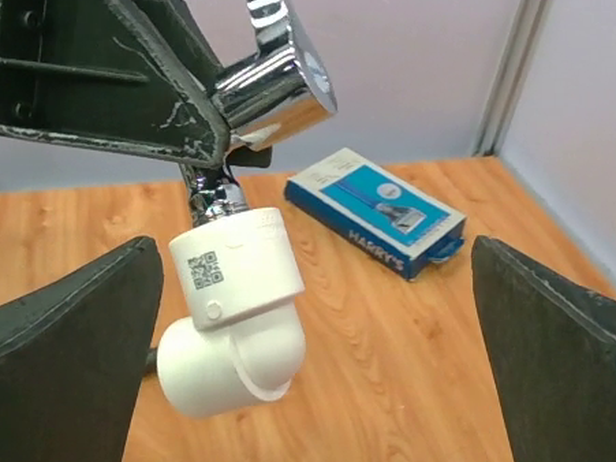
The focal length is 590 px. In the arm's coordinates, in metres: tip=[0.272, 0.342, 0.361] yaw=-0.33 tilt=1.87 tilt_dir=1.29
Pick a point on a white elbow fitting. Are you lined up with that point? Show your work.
White elbow fitting: at (234, 312)
Spot straight below the gripper: (279, 375)
Error right in the picture ~ -0.016 m
Error up in the picture ~ 0.008 m
Picture right, in the arm's axes = (cos(yaw), sin(yaw)) = (cos(-0.33), sin(-0.33)) = (0.946, -0.324)
Picture up, in the arm's axes = (-sin(yaw), cos(yaw)) = (0.324, 0.946)
Move = error right * picture right + error up * picture up = -0.016 * (0.946, -0.324) + 0.008 * (0.324, 0.946) = (-0.013, 0.013) m
Target = tip + move = (0.272, 0.342) + (-0.013, 0.013) = (0.259, 0.355) m
Distance to move = sqrt((-0.013)**2 + 0.013**2) = 0.018 m
Lined up (within 0.02 m)? 0.018 < 0.02, so yes
